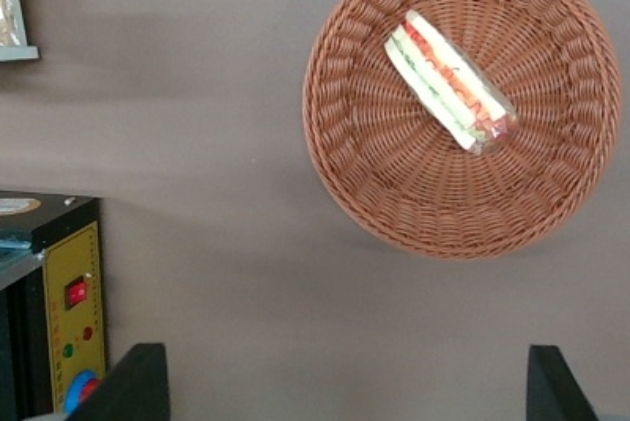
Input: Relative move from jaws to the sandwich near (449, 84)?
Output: 0.058 meters right; 0.055 meters up; 0.365 meters forward
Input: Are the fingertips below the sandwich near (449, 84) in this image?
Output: Yep
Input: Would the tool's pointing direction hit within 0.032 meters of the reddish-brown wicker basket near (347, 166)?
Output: Nope
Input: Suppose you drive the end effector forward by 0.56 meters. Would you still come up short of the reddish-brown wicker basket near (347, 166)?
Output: Nope
